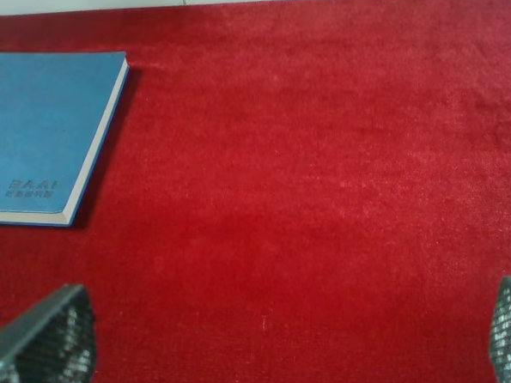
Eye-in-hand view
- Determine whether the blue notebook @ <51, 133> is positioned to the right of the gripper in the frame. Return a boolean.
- false
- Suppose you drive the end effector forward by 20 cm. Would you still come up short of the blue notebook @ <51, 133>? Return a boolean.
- true
